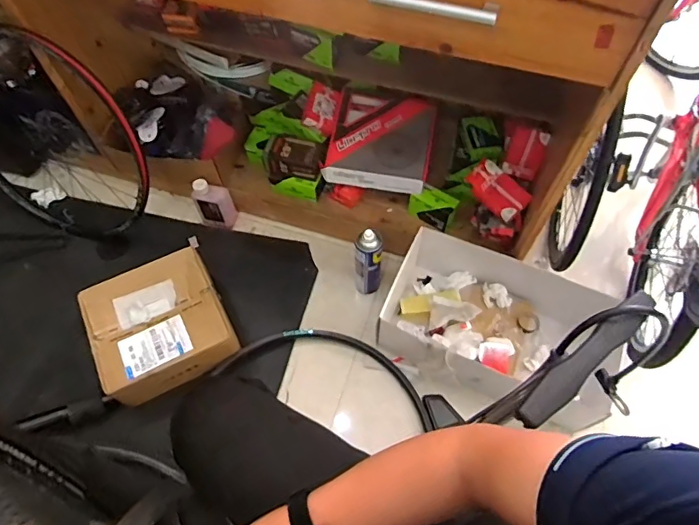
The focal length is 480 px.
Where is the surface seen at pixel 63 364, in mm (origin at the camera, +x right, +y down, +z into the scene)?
(-758, 272, 1302)

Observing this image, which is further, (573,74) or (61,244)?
(61,244)

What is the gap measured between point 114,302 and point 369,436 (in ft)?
2.163

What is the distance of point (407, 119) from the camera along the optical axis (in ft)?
3.962

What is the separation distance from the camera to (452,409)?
1.119 m

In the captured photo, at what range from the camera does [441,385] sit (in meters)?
1.132

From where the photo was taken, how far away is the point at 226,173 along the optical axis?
4.548 feet

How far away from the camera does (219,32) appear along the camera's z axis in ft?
3.964

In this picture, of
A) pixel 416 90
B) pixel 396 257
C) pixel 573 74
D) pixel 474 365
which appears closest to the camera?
pixel 573 74

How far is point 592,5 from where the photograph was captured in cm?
63.0

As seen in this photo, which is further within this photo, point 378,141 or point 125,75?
point 125,75

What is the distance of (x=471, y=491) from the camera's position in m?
0.409

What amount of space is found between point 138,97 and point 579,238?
115.1 centimetres

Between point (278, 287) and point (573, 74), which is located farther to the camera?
point (278, 287)

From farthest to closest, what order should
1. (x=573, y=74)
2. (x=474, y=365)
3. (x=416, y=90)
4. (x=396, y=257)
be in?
(x=396, y=257) > (x=416, y=90) > (x=474, y=365) > (x=573, y=74)

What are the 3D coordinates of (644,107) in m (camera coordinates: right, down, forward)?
(1.190, -0.623, 1.881)

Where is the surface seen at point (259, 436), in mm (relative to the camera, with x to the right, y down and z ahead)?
(-106, 206, 571)

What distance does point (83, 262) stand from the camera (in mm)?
1405

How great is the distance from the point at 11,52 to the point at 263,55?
0.713 metres

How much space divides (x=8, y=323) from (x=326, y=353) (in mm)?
831

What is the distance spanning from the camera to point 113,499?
0.936 m

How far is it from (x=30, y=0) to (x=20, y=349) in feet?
2.771

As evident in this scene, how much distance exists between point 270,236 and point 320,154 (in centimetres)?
29.3
